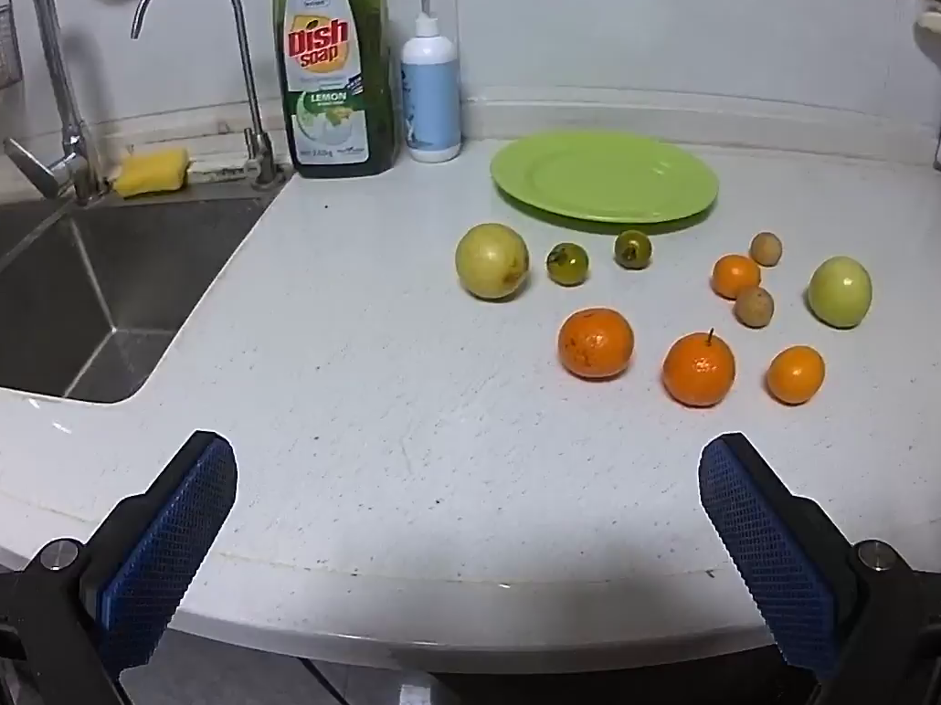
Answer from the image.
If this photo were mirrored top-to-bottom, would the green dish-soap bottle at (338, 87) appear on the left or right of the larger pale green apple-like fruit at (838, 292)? left
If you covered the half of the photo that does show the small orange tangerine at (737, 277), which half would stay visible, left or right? left
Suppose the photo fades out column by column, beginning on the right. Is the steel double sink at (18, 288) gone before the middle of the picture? no
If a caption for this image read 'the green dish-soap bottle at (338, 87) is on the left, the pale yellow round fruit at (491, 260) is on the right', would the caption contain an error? no
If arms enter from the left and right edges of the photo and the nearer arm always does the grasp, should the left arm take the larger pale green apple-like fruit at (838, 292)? no
